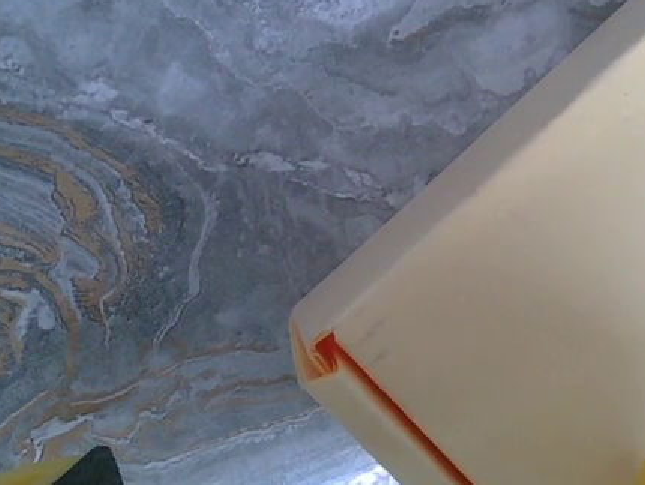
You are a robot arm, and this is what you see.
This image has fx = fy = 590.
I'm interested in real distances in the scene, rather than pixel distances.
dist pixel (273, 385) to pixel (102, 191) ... 5.0 centimeters
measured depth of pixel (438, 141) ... 12.0 centimeters
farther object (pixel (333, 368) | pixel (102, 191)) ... pixel (102, 191)
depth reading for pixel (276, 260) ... 11.8 centimeters
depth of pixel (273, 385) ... 12.0 centimeters
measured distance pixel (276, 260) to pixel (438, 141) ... 4.1 centimeters
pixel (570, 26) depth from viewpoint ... 12.2 centimeters
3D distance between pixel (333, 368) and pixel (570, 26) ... 9.0 centimeters
